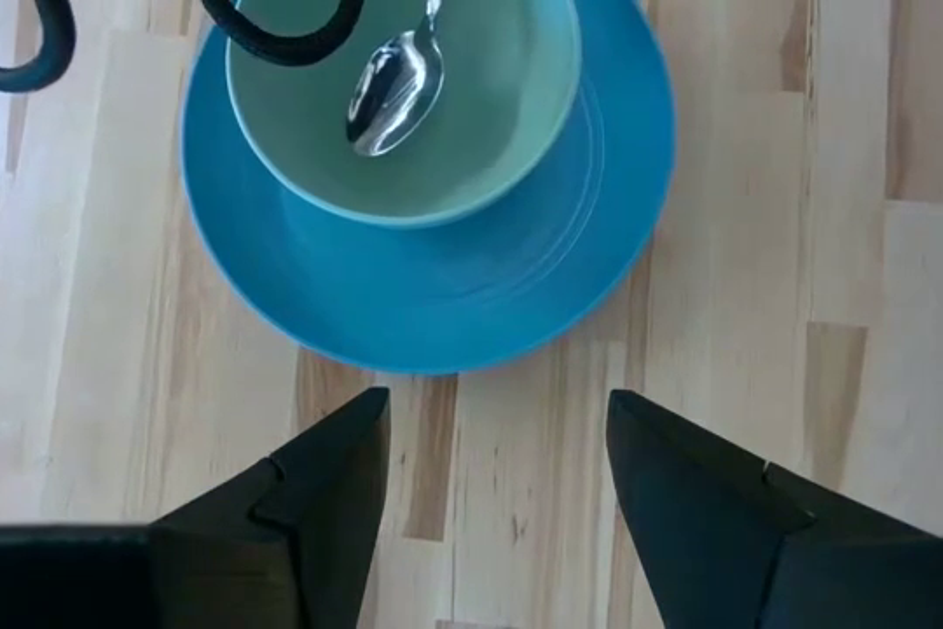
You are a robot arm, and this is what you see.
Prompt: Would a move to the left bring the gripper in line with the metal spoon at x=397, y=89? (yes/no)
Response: Yes

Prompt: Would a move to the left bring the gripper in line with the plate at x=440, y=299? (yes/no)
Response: Yes

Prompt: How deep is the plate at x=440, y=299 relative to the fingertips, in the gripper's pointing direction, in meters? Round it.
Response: 0.19 m

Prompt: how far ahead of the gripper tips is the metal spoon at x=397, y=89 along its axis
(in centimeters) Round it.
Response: 20 cm

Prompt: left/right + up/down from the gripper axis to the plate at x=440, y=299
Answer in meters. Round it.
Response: Left: 0.02 m, down: 0.04 m

